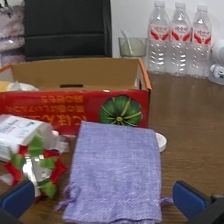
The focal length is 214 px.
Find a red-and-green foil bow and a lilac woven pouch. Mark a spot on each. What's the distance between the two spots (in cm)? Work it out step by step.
Red-and-green foil bow: at (36, 169), depth ≈ 20.1 cm
Lilac woven pouch: at (116, 174), depth ≈ 21.1 cm
Offset across the image ≈ 7.9 cm
Depth offset = 21.1 − 20.1 = 1.0 cm
Distance = √(offset across the image² + depth offset²) = √(7.9² + 1.0²) = 8.0 cm
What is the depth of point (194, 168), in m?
0.24
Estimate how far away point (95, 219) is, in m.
0.18
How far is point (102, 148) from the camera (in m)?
0.24
